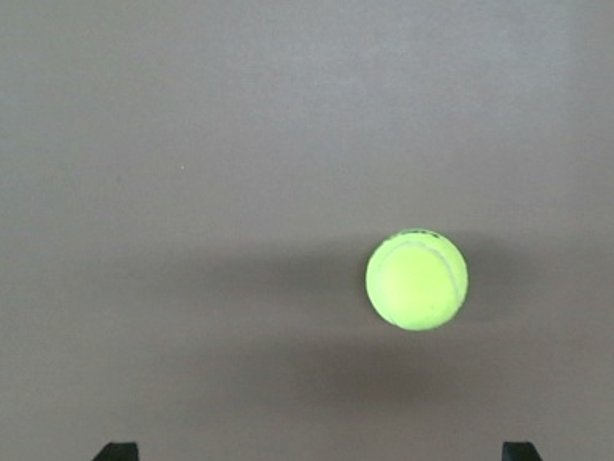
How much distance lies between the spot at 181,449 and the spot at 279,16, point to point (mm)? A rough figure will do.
It's about 272 mm.
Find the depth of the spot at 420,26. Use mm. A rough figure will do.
The spot at 420,26 sits about 339 mm away.
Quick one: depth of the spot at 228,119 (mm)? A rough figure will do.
Maybe 359 mm.
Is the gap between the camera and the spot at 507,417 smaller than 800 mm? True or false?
True.
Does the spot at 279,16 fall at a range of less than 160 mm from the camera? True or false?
False.
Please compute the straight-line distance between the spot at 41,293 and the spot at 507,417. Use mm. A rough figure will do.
I'd say 299 mm.
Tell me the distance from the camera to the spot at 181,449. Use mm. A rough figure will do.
The spot at 181,449 sits about 399 mm away.
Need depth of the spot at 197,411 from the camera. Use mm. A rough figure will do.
The spot at 197,411 sits about 393 mm away.
